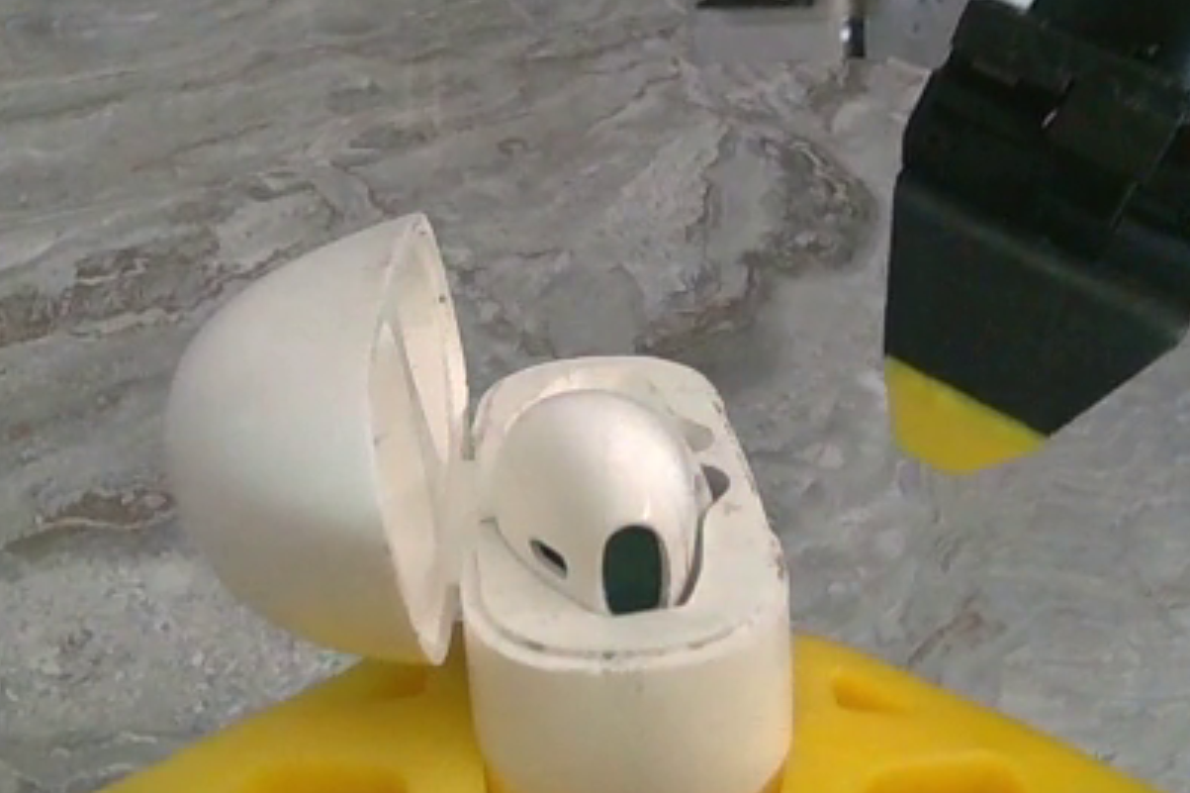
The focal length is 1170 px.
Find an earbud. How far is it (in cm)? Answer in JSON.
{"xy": [595, 488], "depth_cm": 6.8}
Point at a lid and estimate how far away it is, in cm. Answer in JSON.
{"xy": [319, 399], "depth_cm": 6.5}
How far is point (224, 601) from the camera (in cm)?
29.8
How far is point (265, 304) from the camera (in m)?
0.073
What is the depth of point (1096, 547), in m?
0.358
